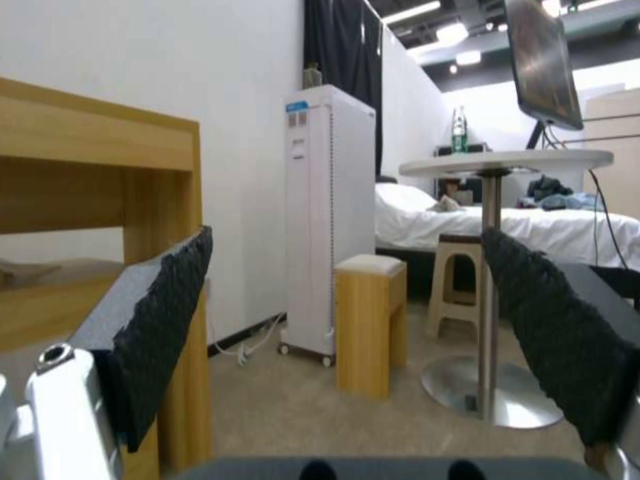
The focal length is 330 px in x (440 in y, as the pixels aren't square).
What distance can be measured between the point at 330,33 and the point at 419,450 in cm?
232.1

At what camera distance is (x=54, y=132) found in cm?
61.9

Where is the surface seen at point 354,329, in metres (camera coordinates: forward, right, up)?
(1.369, 0.146, -0.277)

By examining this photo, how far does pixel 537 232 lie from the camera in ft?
6.712

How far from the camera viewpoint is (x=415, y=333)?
2.008 metres

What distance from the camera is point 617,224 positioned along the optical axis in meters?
1.800

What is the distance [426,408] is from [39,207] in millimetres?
1340

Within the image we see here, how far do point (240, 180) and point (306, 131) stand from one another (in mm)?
537

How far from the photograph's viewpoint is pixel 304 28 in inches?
93.18

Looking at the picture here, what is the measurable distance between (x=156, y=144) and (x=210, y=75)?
3.452 ft

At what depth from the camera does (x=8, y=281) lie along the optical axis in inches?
27.85

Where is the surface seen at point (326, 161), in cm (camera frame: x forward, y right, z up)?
(151.7, 3.0, 27.2)

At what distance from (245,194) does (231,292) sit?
0.432 metres

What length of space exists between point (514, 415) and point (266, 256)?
57.52 inches

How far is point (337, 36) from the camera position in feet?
8.922

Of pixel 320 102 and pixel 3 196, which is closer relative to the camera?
pixel 3 196

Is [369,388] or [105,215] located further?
[369,388]

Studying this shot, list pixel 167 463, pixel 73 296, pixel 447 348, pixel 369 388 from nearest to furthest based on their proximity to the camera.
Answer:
pixel 73 296 < pixel 167 463 < pixel 369 388 < pixel 447 348

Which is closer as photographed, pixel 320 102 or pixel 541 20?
pixel 541 20

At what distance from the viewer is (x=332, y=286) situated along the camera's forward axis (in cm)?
156.9

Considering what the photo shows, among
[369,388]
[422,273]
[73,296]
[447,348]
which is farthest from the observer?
[422,273]

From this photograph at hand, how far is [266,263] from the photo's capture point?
2.122 meters

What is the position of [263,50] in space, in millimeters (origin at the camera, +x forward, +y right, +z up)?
(2031, -348, 884)
